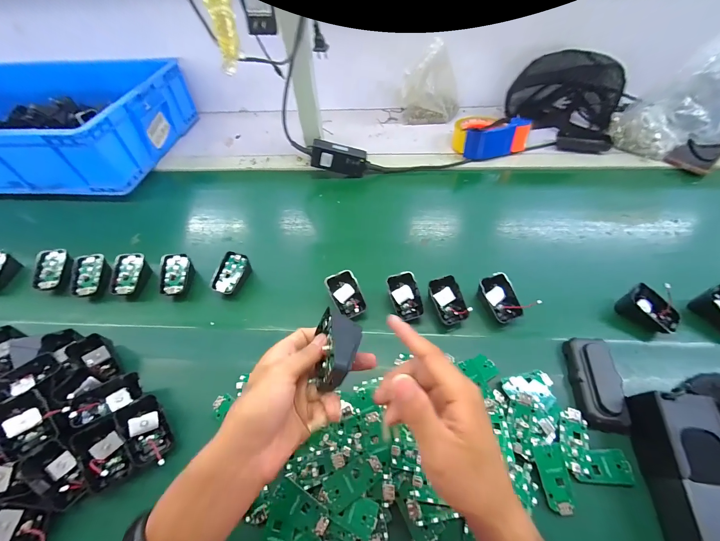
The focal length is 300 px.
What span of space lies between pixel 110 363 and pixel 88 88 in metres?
1.204

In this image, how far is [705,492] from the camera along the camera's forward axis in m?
0.283

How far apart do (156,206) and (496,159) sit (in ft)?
2.725

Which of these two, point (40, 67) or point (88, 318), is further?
point (40, 67)

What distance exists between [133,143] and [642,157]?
43.30 inches

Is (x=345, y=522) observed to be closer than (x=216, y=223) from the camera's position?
Yes

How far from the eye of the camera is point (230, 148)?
2.579ft

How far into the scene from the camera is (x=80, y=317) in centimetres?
49.6

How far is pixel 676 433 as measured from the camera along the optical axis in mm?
307

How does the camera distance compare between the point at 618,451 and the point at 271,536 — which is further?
the point at 618,451

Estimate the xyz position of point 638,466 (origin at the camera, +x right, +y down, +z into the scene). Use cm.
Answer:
(30.8, 21.7, 33.8)

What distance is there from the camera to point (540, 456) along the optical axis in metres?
0.333

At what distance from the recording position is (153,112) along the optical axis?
0.722 meters

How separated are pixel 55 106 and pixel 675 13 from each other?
216.1cm

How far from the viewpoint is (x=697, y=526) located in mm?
277

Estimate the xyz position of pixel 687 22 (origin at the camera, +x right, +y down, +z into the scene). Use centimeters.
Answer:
(125.6, -95.0, 116.8)

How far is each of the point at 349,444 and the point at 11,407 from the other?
0.385 meters

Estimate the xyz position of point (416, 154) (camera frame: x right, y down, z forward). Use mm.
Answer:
(133, -273, 720)

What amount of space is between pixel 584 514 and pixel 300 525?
0.291 m

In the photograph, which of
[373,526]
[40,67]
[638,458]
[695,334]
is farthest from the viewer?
[40,67]

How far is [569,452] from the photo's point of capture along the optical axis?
341 millimetres

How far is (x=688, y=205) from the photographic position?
0.852m

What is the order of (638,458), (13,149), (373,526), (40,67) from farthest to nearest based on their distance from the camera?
(40,67) → (13,149) → (638,458) → (373,526)
